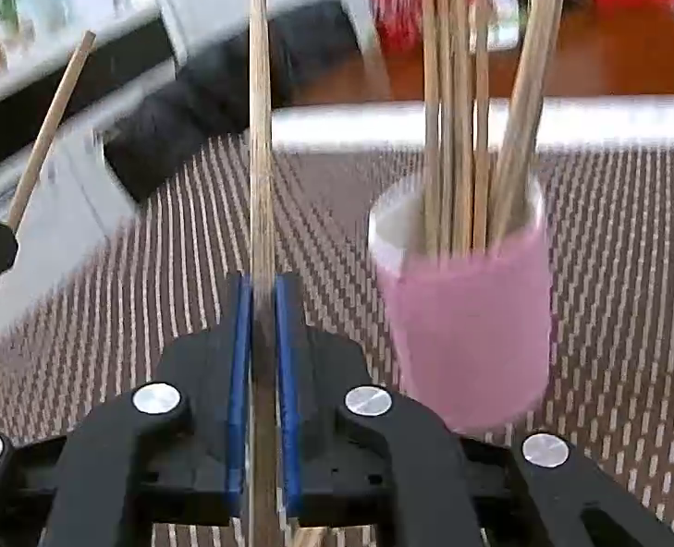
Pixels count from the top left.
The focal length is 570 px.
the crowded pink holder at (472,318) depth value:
24 centimeters.
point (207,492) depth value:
6 centimeters.
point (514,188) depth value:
25 centimeters.
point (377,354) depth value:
34 centimeters.
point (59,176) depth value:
117 centimeters.
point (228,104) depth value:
78 centimeters.
